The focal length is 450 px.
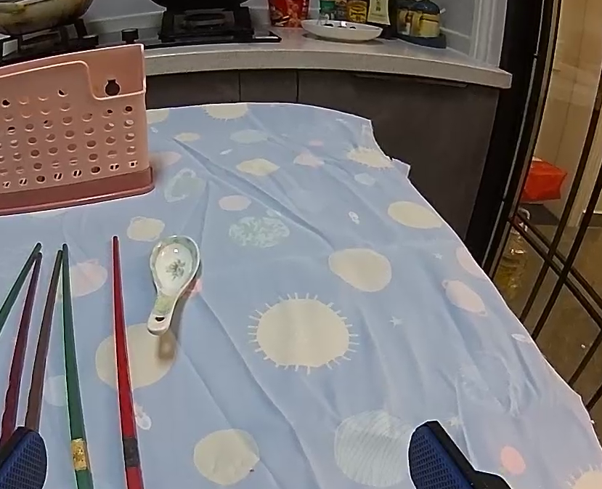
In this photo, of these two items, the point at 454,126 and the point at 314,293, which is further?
the point at 454,126

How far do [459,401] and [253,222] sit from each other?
0.762 ft

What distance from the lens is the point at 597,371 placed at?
2.975 ft

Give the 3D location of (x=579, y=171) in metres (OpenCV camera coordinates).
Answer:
(0.654, -0.188, 0.898)

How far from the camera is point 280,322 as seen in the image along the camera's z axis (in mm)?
296

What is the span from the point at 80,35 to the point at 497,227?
4.177ft

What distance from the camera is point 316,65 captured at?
2.892 ft

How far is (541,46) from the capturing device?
2.891ft

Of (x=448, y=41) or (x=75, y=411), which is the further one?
(x=448, y=41)

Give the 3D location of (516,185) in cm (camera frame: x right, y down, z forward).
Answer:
(56.2, -16.5, 107.1)

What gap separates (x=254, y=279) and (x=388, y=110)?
0.77m

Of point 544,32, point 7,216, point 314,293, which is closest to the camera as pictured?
point 314,293

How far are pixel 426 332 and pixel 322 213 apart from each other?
165 mm

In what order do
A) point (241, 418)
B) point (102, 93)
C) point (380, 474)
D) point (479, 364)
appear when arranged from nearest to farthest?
point (380, 474) < point (241, 418) < point (479, 364) < point (102, 93)

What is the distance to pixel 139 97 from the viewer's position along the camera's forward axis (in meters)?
0.39

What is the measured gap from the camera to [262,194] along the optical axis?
1.450 feet

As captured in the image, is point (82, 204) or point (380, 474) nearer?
point (380, 474)

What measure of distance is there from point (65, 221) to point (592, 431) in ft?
1.53

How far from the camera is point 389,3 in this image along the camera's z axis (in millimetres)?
1110

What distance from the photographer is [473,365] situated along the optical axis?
27.9cm

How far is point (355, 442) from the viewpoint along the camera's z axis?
223 mm

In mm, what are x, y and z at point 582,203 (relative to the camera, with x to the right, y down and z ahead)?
(674, -118, 920)

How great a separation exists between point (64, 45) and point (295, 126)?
2.480 ft
